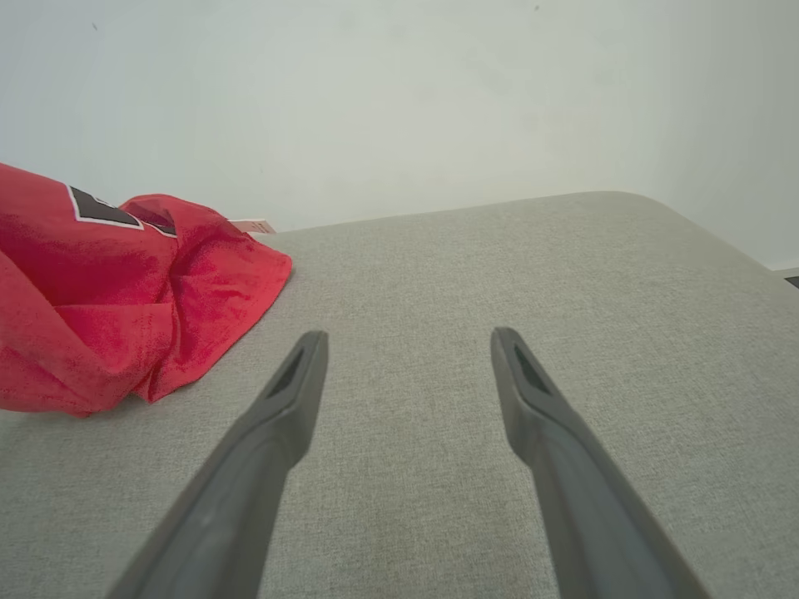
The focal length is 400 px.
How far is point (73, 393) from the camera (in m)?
0.232
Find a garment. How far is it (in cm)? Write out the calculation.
Position in the image: (92, 284)
Opposite edges: (49, 412), (94, 197)
Span in the image = √((94 − 49)² + (412 − 197)²) = 220 px
True span ≈ 14.1 cm
Distance from the camera = focal length × true span / span in the image = 400 × 14.1 / 220 = 25.6 cm
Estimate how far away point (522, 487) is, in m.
0.205
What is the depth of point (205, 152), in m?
0.586
